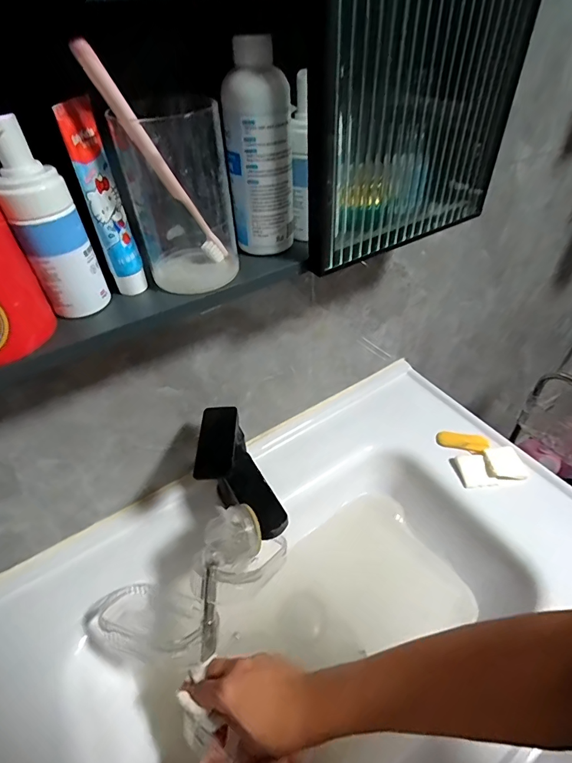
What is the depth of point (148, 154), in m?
0.30
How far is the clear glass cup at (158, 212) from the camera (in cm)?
33.7
